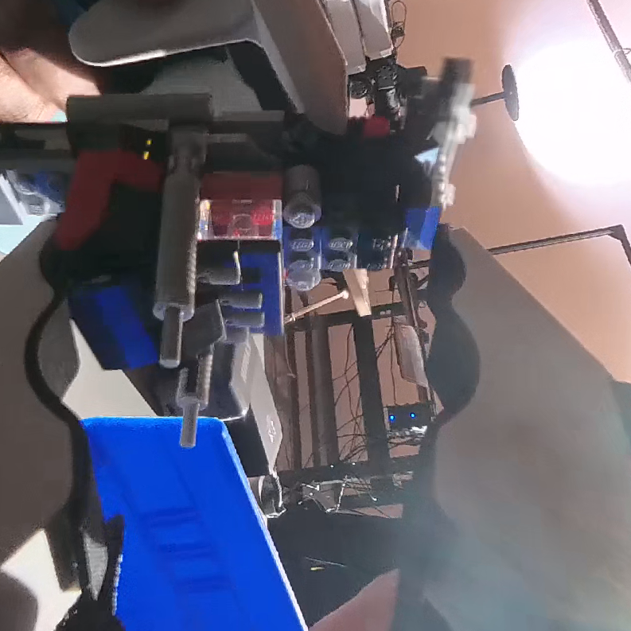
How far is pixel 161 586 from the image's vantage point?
310mm

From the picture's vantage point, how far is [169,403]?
430mm

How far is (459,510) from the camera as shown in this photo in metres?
0.076

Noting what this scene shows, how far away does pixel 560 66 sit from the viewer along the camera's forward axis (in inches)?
192.82

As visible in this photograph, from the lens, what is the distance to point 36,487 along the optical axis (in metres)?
0.072
